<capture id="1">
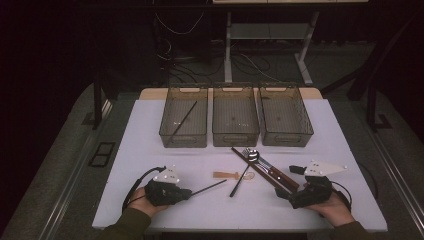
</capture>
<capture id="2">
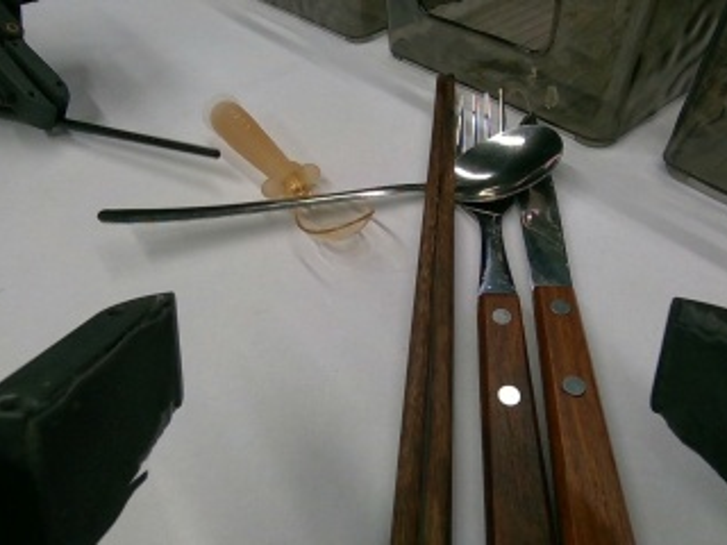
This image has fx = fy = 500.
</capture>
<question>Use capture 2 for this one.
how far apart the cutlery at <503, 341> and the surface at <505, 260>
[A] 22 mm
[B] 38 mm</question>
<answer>B</answer>
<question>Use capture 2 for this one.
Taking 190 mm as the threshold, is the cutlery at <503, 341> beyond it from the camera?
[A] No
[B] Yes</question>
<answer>A</answer>
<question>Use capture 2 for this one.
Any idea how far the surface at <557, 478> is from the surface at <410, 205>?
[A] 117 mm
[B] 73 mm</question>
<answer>A</answer>
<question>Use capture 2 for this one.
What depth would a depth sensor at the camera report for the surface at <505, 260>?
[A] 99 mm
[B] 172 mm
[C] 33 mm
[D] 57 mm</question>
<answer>B</answer>
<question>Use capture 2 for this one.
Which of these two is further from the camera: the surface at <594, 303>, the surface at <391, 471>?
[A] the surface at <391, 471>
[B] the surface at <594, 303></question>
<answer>B</answer>
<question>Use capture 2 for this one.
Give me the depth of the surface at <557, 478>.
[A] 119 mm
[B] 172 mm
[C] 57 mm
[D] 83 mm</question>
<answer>A</answer>
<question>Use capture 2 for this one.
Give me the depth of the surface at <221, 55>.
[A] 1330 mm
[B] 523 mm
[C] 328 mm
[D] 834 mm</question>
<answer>C</answer>
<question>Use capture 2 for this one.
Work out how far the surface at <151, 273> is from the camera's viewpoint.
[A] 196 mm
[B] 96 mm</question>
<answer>A</answer>
